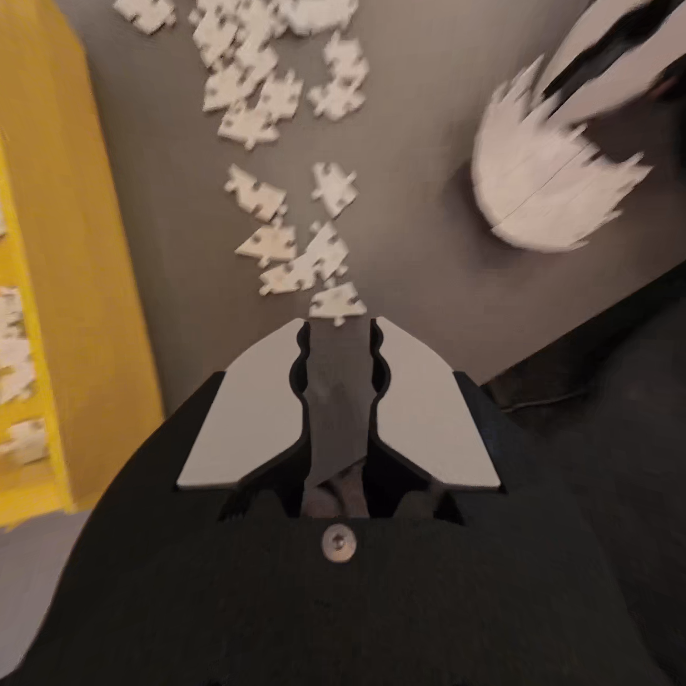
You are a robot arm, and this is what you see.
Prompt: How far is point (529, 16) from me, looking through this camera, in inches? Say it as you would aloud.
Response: Ten inches.

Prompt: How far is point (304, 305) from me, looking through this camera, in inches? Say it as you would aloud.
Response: Eight inches.

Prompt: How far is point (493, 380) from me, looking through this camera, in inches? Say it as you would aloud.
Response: Ten inches.

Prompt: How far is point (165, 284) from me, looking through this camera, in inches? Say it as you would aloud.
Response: Eight inches.

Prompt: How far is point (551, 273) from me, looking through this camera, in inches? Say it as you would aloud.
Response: Ten inches.

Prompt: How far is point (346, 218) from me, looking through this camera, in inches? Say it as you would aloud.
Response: Nine inches.

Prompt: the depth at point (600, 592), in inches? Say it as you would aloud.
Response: Two inches.

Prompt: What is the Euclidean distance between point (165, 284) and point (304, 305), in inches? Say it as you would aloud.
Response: Four inches.

